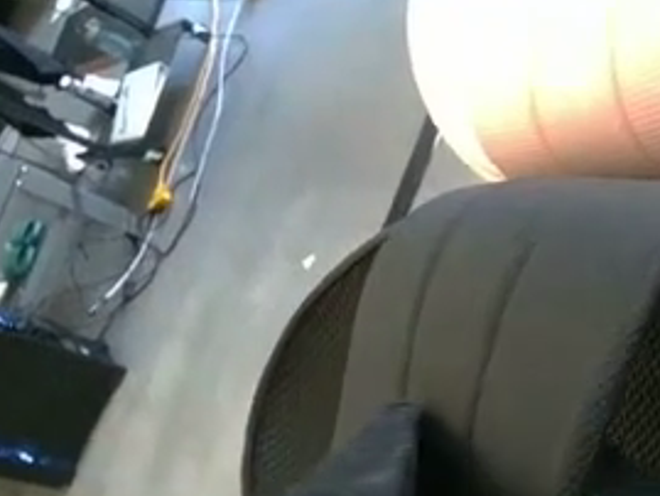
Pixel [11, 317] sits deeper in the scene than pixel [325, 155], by 0.42 m.
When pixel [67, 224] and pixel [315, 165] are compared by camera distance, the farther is pixel [67, 224].
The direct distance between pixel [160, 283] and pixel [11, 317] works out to 0.48 m.
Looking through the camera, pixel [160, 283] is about 2.72 m away.
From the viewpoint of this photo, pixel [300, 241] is 2.19 m away.
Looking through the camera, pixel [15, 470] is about 2.66 m away.
